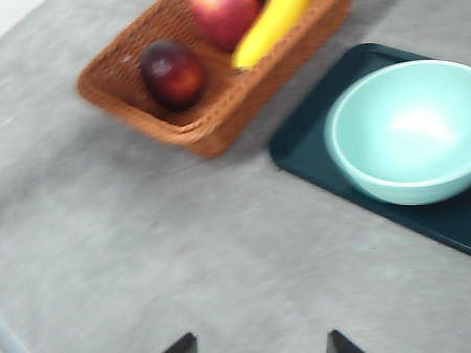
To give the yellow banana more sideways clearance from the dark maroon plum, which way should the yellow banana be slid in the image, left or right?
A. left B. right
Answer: B
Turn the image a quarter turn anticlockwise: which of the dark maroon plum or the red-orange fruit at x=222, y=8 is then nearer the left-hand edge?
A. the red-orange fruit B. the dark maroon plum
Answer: A
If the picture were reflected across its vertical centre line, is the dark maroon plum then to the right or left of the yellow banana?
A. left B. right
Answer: B
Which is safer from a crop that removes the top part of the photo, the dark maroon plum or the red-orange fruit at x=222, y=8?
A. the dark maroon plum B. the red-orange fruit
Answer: A
